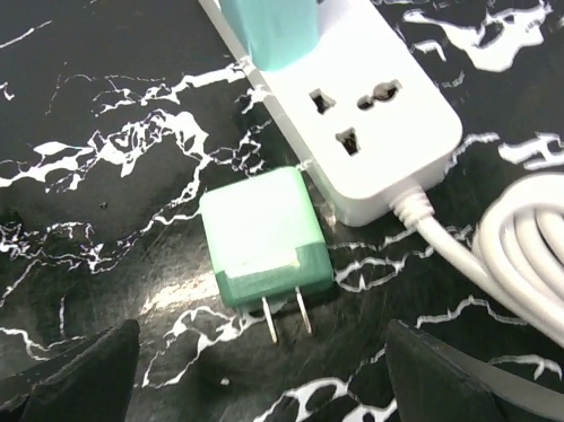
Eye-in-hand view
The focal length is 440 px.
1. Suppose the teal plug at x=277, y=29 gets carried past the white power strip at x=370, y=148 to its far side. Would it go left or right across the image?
right
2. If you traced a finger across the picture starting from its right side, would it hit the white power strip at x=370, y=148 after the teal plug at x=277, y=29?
no
